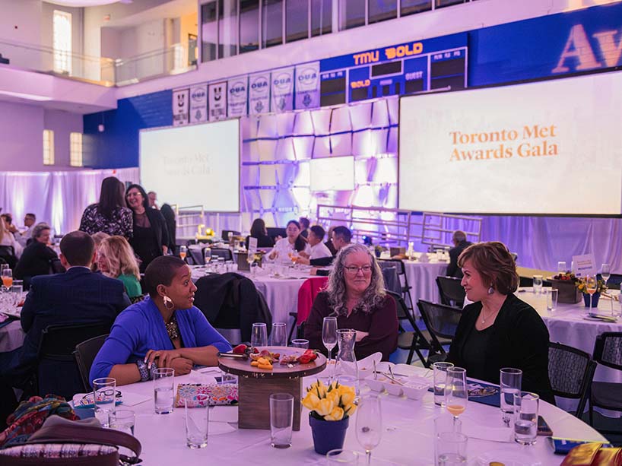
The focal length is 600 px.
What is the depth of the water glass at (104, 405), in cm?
181.2
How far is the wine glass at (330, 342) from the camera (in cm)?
251.0
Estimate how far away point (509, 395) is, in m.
1.902
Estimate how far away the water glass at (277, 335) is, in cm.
250.0
